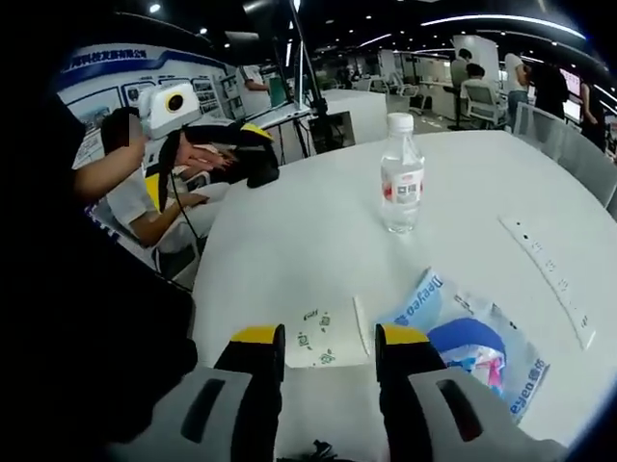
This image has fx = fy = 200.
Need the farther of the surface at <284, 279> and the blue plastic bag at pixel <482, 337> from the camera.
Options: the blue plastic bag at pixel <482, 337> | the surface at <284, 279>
the surface at <284, 279>
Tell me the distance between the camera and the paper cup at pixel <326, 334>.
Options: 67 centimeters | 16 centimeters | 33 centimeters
16 centimeters
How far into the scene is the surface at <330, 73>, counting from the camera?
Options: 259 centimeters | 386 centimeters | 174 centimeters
386 centimeters
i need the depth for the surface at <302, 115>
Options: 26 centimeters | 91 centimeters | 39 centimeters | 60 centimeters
60 centimeters
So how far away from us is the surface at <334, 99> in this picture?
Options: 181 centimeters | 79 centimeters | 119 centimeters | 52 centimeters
181 centimeters
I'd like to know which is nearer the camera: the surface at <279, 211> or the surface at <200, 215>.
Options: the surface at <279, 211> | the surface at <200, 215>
the surface at <279, 211>
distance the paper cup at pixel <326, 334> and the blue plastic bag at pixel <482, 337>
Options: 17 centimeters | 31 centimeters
17 centimeters
